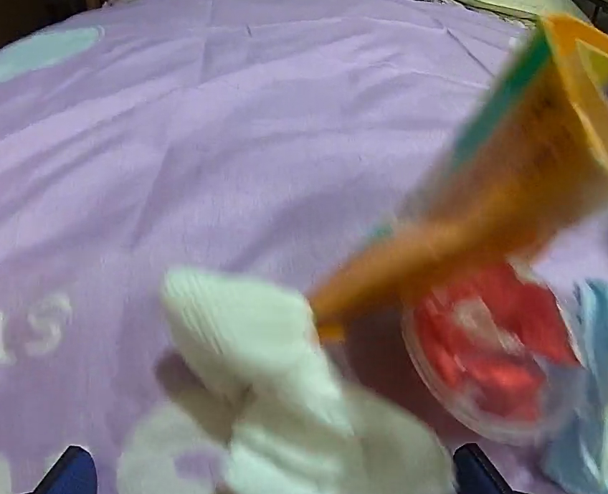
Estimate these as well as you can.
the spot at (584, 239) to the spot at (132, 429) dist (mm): 203
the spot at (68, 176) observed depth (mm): 188
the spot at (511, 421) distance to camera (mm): 90
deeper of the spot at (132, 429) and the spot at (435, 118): spot at (435, 118)
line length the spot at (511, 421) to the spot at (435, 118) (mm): 197
